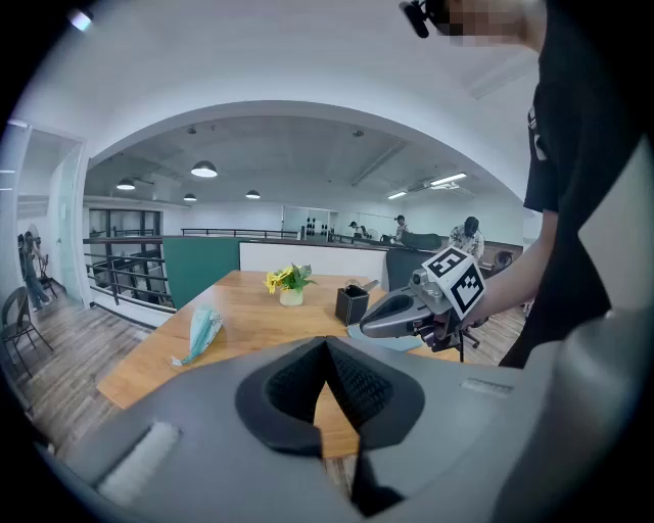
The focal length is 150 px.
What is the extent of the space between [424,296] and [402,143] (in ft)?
12.409

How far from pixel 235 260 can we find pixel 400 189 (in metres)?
5.763

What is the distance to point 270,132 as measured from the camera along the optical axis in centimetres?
256.4

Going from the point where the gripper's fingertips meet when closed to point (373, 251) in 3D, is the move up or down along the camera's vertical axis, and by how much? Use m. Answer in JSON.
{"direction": "up", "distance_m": 0.124}

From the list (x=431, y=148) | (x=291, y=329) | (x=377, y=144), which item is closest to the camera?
(x=291, y=329)

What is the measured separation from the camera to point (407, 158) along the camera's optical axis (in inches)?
127.97

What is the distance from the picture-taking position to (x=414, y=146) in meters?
2.666

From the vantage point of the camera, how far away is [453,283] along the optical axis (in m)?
0.163

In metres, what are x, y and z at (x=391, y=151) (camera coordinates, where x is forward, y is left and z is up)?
(3.002, -1.506, 2.558)

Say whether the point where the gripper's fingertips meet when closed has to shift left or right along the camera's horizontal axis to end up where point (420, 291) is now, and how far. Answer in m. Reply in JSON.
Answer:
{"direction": "right", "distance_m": 0.142}

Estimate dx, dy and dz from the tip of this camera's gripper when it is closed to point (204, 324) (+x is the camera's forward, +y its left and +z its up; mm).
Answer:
(211, 325, -111)

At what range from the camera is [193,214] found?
4522mm

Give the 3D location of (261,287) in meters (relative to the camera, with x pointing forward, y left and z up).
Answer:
(0.786, 0.357, -0.143)

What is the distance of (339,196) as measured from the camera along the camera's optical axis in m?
5.045

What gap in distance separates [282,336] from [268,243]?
72.3 centimetres

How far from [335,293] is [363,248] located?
1.548 ft

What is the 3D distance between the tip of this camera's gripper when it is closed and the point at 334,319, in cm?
49.2

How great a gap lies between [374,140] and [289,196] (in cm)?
310.9

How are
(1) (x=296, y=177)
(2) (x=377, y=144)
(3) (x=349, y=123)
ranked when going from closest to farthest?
(3) (x=349, y=123) < (2) (x=377, y=144) < (1) (x=296, y=177)

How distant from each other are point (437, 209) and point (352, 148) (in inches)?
131.81

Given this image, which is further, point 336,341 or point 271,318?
point 271,318

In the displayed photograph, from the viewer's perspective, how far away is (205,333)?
32.5cm

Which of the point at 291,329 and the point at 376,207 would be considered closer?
the point at 291,329

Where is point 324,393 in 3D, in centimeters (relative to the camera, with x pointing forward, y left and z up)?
(26.8, 0.6, -28.3)

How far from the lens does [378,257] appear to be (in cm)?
115.9

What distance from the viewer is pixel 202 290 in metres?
1.020

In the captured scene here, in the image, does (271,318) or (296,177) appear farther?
(296,177)
